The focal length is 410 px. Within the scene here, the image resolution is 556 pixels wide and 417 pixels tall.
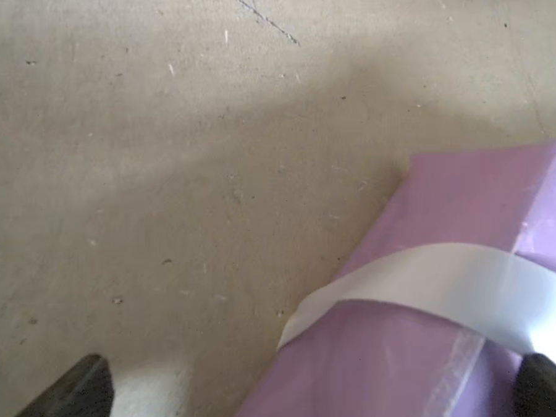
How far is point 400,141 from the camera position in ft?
0.63

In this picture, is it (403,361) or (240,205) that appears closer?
(403,361)

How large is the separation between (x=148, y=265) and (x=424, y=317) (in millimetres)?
87

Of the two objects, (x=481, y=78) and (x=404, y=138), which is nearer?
(x=404, y=138)

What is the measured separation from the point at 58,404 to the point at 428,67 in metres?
0.20

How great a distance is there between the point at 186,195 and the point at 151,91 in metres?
0.04

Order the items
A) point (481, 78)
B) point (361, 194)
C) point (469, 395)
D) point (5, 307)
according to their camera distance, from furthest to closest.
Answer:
1. point (481, 78)
2. point (361, 194)
3. point (5, 307)
4. point (469, 395)

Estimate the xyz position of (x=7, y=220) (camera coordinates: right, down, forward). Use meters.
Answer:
(-0.077, 0.002, 0.129)

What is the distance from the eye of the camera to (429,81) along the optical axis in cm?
20.4

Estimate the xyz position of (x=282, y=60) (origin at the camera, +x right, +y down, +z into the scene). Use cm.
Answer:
(0.2, -5.9, 17.1)

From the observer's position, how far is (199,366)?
0.14m

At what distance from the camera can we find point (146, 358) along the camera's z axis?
5.49 inches

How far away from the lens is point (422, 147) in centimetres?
19.6

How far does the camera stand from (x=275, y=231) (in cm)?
16.1

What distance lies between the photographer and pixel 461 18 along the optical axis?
22.2 cm

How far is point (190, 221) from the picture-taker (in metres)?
0.15

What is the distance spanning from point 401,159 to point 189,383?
4.78 inches

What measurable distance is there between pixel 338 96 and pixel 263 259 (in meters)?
0.07

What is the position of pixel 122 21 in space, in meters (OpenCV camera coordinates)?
(-0.055, -0.063, 0.147)

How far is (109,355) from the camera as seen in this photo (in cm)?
13.6

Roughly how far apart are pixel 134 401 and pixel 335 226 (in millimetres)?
87

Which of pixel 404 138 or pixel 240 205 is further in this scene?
pixel 404 138

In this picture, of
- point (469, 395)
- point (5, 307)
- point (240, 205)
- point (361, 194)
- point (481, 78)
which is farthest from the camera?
point (481, 78)
